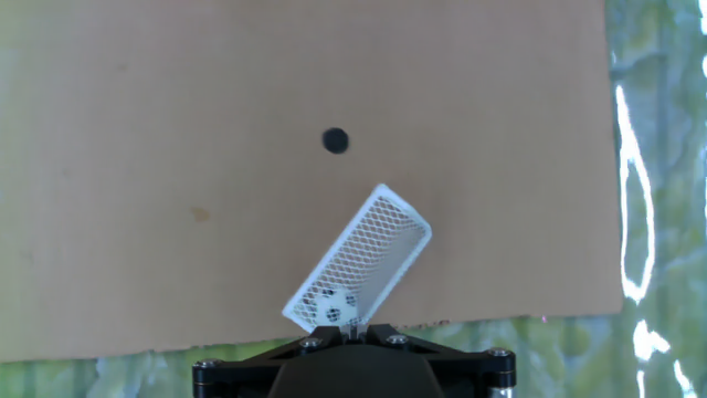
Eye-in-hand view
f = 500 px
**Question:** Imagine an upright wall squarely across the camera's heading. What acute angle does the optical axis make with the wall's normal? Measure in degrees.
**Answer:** roughly 88 degrees

